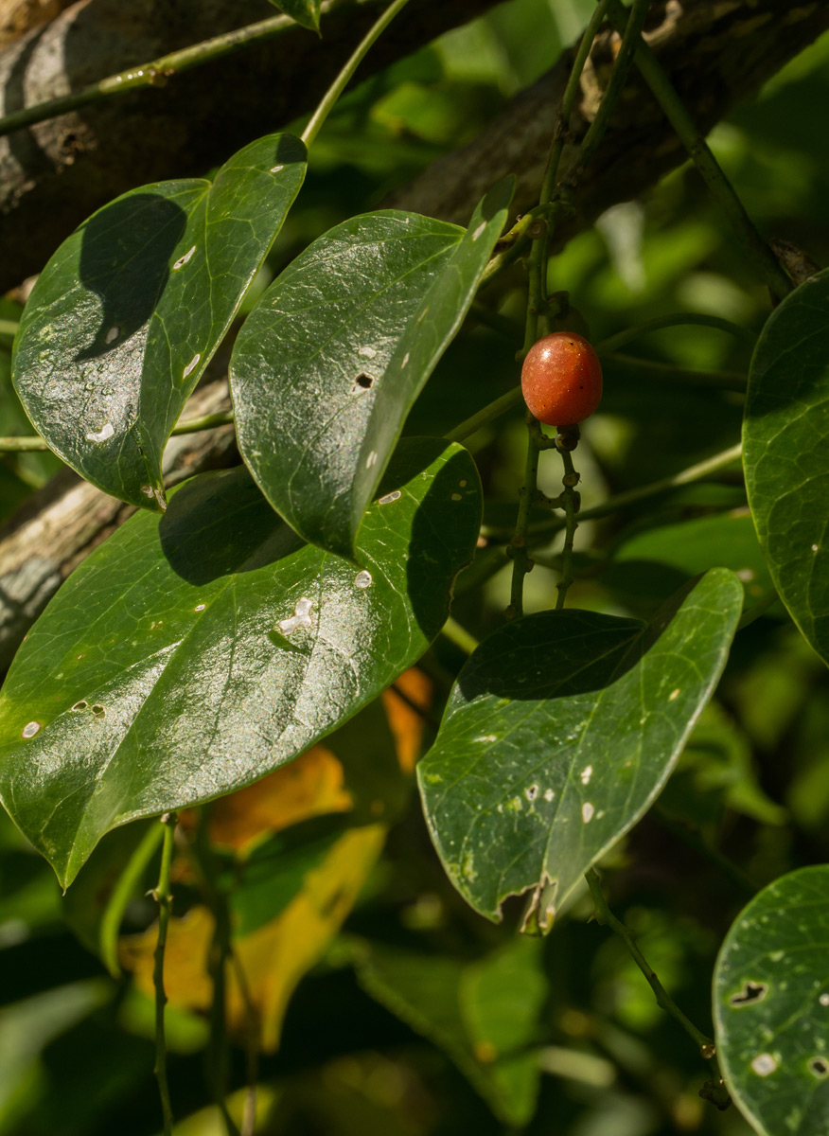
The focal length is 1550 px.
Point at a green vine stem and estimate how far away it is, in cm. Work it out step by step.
Position in the image: (659, 990)
Edges: (586, 875), (729, 1102)
Apparent span = √((729 − 586)² + (1102 − 875)²) = 268 px
Real span ≈ 3.8 cm
Depth = focal length × real span ÷ apparent span = 1550 × 3.8 ÷ 268 = 22.0 cm
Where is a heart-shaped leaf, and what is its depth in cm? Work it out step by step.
Position in the image: (146, 311)
Edges: (57, 451), (274, 134)
Apparent span = √((274 − 57)² + (451 − 134)²) = 384 px
Real span ≈ 5.6 cm
Depth = focal length × real span ÷ apparent span = 1550 × 5.6 ÷ 384 = 22.6 cm
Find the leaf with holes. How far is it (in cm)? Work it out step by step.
Position in the image: (350, 359)
Edges: (272, 502), (506, 178)
Apparent span = √((506 − 272)² + (502 − 178)²) = 400 px
Real span ≈ 5.2 cm
Depth = focal length × real span ÷ apparent span = 1550 × 5.2 ÷ 400 = 20.1 cm
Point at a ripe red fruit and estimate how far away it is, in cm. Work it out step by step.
Position in the image: (561, 380)
Edges: (561, 331), (561, 425)
Apparent span = 425 − 331 = 94 px
Real span ≈ 1.3 cm
Depth = focal length × real span ÷ apparent span = 1550 × 1.3 ÷ 94 = 21.4 cm
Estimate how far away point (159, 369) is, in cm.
21.9
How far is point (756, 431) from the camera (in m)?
0.212
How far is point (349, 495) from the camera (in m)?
0.194
